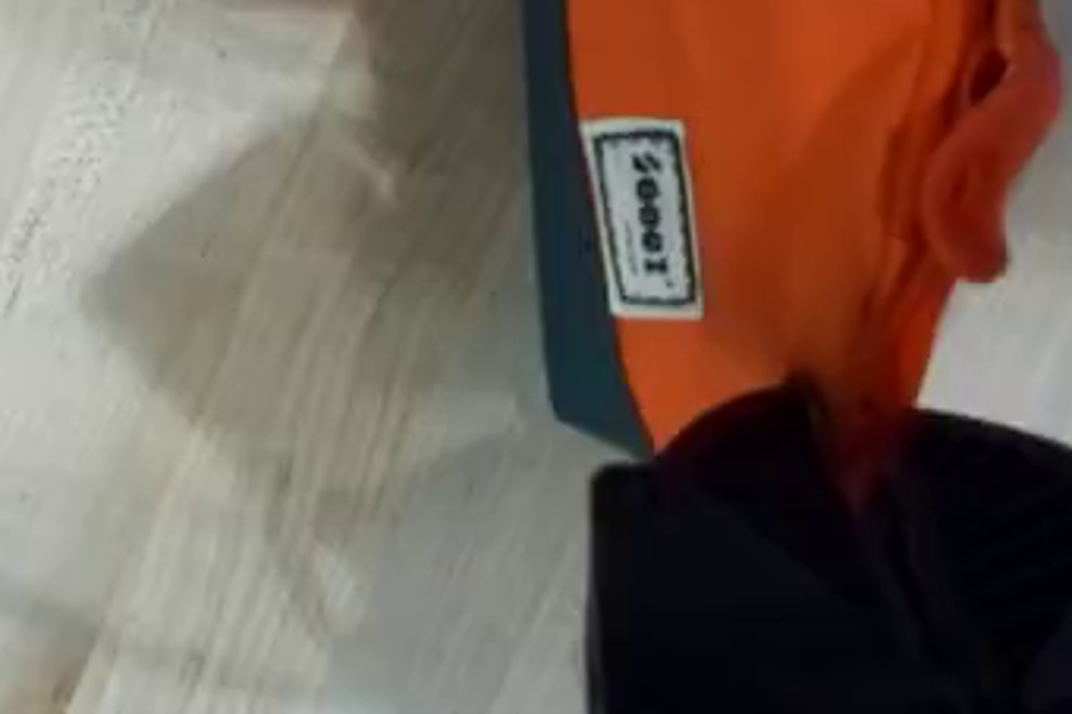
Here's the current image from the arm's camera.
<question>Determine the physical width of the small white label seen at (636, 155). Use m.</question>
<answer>0.017 metres</answer>
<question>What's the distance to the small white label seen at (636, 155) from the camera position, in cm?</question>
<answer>19.7 centimetres</answer>
